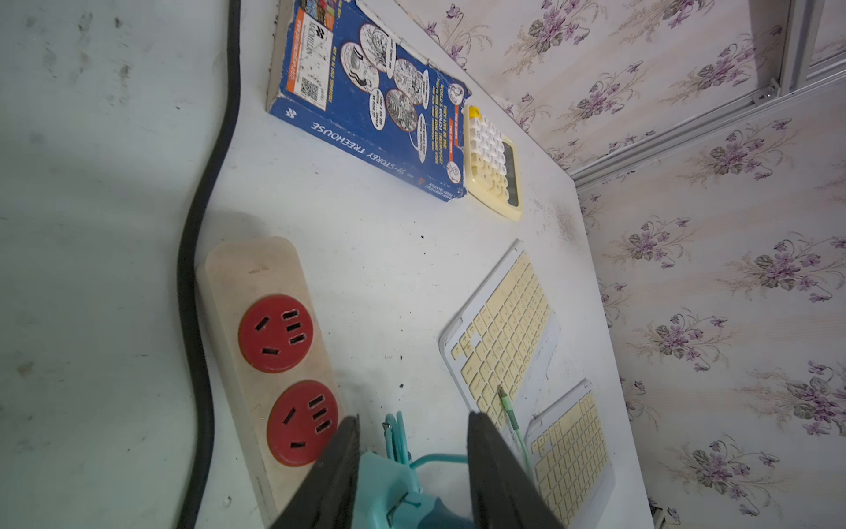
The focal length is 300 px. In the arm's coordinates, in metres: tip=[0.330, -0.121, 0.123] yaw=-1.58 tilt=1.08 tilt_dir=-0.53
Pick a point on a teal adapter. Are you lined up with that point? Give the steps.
Teal adapter: at (389, 485)
Going straight down, the gripper lands at: (308, 417)
Gap right in the image ≈ 0.018 m
Gap up in the image ≈ -0.023 m
Image right, in the arm's axes = (cos(yaw), sin(yaw)) = (cos(-1.58), sin(-1.58)) = (-0.009, -1.000)
Image up, in the arm's axes = (-sin(yaw), cos(yaw)) = (1.000, -0.009)
Move = gap right · image right + gap up · image up = 0.018 · (-0.009, -1.000) + (-0.023) · (1.000, -0.009) = (-0.023, -0.018) m
Target = tip + move = (0.330, -0.121) + (-0.023, -0.018) = (0.307, -0.139) m
Distance to move = √((-0.023)² + (-0.018)²) = 0.029 m
Lined up (within 0.02 m)? 0.029 ≥ 0.02, so no
